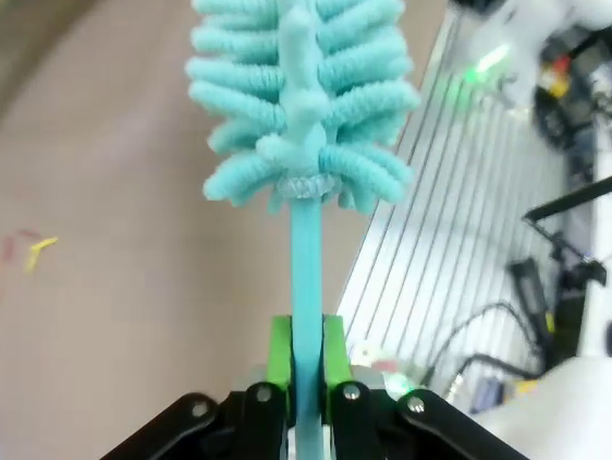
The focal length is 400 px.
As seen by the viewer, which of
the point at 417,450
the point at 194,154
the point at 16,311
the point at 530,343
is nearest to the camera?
the point at 417,450

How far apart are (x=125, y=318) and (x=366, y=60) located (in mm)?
340

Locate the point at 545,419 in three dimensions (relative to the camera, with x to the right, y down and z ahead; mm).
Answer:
(189, 147, 246)

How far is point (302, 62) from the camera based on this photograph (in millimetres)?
104

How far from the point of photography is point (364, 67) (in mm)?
111

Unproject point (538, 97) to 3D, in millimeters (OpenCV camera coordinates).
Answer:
(581, -334, 834)

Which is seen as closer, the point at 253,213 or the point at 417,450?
the point at 417,450

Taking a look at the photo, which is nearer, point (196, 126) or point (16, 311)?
point (16, 311)

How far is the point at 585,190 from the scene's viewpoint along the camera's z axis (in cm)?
48.4

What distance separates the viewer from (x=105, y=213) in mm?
370

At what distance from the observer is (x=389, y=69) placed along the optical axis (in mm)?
112

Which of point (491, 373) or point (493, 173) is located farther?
point (493, 173)

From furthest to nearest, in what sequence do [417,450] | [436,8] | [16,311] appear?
1. [436,8]
2. [16,311]
3. [417,450]

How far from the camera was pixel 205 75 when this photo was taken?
4.42 inches

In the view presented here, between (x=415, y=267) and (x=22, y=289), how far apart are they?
556 millimetres

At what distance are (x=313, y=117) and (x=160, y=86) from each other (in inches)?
15.06

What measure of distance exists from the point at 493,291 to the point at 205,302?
20.87 inches

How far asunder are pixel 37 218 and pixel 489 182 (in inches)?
29.81

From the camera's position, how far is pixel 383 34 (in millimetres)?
113

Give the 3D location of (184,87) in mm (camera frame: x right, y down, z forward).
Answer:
(-142, -167, 429)

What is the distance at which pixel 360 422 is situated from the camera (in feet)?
0.301

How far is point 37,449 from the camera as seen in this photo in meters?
0.285

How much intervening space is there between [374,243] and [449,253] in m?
0.147
